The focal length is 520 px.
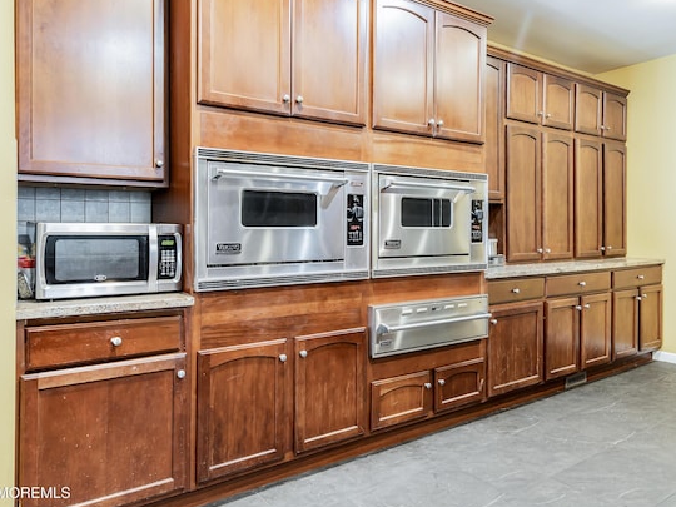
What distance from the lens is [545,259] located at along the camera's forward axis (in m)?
3.79

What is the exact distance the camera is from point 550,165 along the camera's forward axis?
3.82 meters

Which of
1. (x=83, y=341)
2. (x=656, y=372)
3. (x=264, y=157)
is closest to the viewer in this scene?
(x=83, y=341)

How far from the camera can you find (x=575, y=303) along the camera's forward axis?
360 centimetres

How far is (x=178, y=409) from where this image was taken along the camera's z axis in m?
2.02

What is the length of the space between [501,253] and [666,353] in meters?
2.03

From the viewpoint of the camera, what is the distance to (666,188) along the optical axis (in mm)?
4293

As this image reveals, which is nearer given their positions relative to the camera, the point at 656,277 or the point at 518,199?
the point at 518,199

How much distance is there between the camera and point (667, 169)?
4276mm

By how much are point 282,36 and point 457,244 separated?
1399 mm

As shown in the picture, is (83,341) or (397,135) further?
(397,135)

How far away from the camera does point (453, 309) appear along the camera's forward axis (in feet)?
9.23

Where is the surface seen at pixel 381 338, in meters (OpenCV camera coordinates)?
(0.21, 0.41, 2.52)

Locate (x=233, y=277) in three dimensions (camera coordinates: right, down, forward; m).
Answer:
(-0.42, 0.10, 2.11)

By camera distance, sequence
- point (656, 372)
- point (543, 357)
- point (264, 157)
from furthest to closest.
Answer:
point (656, 372), point (543, 357), point (264, 157)

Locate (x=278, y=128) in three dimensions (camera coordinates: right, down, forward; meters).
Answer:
(-0.26, -0.54, 2.24)

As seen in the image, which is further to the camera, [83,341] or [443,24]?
[443,24]

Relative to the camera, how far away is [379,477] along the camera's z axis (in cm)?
235

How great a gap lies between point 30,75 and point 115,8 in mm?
426

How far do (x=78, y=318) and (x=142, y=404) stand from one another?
1.31 ft

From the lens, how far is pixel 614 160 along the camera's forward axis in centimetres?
436

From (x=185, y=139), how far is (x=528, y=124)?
2.58 metres

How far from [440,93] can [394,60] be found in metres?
0.34
